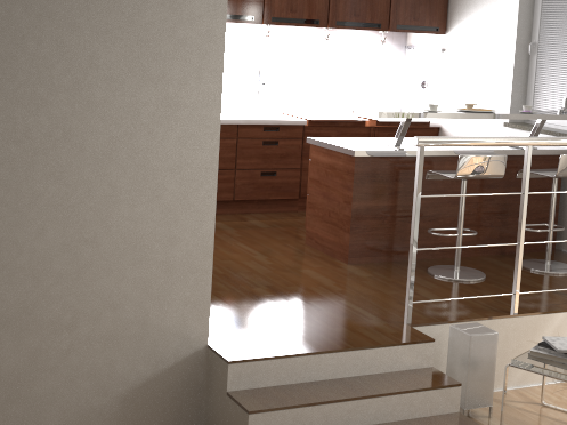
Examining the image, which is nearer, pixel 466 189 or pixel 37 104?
pixel 37 104

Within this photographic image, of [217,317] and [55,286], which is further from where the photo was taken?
[217,317]

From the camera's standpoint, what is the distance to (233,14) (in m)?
7.96

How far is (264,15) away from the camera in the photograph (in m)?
8.10

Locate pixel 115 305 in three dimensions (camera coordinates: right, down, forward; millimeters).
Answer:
(-800, 439, 4805)

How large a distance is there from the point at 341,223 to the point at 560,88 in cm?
229

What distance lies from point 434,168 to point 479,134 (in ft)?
5.54

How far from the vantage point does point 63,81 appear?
14.6ft

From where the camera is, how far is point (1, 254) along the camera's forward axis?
4.50 meters

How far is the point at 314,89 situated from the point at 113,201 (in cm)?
473

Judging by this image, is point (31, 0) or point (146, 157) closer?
point (31, 0)

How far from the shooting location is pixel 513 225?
753 cm

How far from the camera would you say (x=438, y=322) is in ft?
18.8

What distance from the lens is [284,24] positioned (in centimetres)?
820

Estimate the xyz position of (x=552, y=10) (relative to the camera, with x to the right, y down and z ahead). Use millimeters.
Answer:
(2158, -1616, 7946)

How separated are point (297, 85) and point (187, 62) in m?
4.41

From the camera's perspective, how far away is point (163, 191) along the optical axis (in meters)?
4.80

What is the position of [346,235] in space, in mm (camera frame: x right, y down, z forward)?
(429, 154, 6915)

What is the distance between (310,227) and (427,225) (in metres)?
0.84

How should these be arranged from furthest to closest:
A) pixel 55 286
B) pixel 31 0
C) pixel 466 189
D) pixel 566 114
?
pixel 566 114
pixel 466 189
pixel 55 286
pixel 31 0

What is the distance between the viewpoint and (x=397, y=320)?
18.7 ft

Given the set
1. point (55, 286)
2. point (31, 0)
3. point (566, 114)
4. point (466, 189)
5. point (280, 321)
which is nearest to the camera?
point (31, 0)

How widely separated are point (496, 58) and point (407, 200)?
6.60ft
